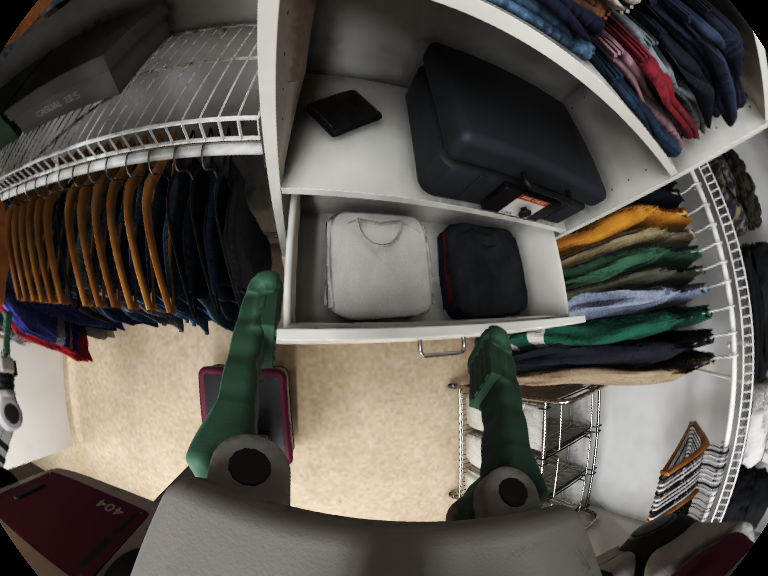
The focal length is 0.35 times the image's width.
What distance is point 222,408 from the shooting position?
0.183 feet

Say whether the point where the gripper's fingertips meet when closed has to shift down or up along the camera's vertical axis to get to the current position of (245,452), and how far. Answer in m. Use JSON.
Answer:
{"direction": "down", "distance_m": 0.018}

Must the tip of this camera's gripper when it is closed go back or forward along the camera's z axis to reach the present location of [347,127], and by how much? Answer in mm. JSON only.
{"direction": "forward", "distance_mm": 270}

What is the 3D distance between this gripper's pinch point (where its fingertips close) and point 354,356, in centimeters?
124.4

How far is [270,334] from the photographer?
3.62 inches

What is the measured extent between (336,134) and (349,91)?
0.126 m

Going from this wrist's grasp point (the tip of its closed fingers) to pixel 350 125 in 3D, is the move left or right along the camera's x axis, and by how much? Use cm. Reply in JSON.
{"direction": "left", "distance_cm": 5.7}

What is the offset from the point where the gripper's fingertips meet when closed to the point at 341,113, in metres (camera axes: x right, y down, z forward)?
(-0.074, -0.325, 0.271)

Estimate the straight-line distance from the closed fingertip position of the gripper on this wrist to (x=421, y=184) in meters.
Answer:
0.350

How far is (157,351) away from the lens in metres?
1.025

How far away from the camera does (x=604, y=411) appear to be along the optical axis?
896mm

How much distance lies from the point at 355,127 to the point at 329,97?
88 mm

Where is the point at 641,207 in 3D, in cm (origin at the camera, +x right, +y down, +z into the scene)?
(67.3, -21.0, 45.8)

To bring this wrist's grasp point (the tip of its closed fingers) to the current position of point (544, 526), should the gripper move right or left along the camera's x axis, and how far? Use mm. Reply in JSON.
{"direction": "right", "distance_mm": 32}

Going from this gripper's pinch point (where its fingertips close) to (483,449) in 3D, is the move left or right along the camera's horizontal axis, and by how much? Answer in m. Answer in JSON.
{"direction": "right", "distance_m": 0.037}

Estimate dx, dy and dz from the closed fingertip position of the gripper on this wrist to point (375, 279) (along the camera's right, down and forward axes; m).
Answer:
(-0.016, -0.035, 0.402)

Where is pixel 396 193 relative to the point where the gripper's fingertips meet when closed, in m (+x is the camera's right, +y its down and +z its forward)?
(0.021, -0.169, 0.282)

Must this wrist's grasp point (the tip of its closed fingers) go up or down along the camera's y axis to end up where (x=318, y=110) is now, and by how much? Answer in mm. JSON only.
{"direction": "up", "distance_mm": 328}

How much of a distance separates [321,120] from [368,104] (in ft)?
0.338

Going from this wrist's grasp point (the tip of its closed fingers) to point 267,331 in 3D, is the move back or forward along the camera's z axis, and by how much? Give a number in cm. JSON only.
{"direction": "back", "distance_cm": 4.4}
